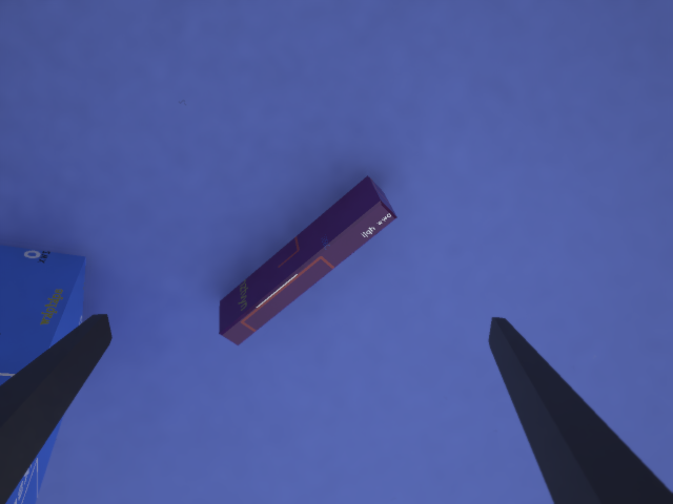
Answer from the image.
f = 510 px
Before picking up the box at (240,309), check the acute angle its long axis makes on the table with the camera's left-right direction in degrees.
40°
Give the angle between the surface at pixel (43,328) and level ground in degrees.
90°
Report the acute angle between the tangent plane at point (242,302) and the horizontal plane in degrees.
90°
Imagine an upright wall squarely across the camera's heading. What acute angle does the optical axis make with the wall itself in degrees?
35°
